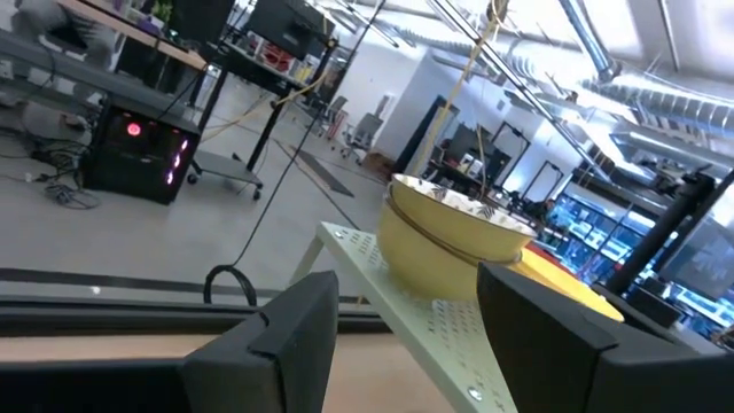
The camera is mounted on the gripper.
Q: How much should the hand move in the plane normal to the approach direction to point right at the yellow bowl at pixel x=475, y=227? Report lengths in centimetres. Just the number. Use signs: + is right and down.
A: (5.9, 3.9)
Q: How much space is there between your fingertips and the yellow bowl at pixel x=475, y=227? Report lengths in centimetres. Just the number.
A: 14.7
